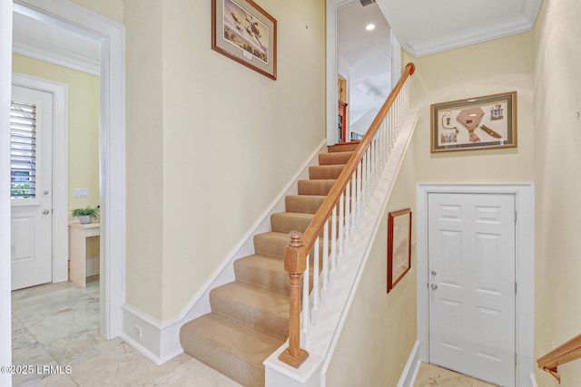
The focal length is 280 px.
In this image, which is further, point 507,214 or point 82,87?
point 82,87

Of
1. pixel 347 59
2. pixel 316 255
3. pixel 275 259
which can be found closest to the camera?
pixel 316 255

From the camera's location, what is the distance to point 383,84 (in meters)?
7.19

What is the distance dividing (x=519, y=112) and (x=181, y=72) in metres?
3.13

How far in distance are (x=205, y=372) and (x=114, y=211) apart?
1.40 meters

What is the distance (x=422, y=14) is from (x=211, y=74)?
2.05 m

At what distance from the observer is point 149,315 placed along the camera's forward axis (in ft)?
6.80

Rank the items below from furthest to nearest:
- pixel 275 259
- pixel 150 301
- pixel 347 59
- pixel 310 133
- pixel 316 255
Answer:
pixel 347 59 → pixel 310 133 → pixel 275 259 → pixel 150 301 → pixel 316 255

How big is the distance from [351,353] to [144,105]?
2269mm

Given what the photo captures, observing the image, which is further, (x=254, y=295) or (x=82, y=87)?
(x=82, y=87)

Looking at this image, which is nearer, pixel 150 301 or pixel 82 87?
pixel 150 301

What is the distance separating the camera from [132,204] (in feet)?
7.37

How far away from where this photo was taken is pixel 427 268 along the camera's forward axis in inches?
128

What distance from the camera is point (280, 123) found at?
3217 mm

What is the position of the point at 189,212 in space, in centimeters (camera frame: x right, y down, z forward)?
(-79, 15, 217)

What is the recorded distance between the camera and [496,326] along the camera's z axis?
2.90 m

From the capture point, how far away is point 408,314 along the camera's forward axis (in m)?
2.98

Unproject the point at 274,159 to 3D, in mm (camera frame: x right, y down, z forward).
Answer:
(-178, -375, 3107)

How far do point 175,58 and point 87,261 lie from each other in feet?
10.3

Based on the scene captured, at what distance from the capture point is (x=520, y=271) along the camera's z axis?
2734 mm

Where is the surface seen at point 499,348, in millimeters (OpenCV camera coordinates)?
(2168, 1608, 2881)

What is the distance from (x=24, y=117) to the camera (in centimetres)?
337

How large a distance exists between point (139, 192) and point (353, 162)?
1652mm
